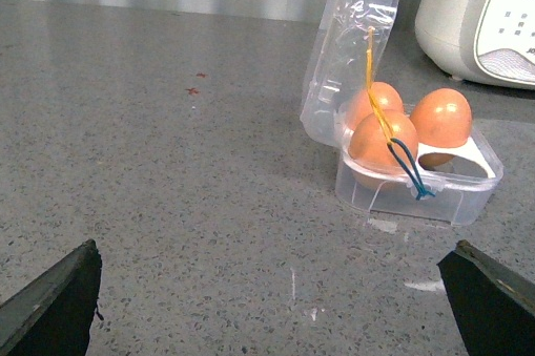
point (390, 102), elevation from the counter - 58 millimeters
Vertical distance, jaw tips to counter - 98 millimeters
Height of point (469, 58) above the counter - 39 millimeters
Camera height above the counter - 171 millimeters
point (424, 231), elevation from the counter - 0 millimeters
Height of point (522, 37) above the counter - 69 millimeters
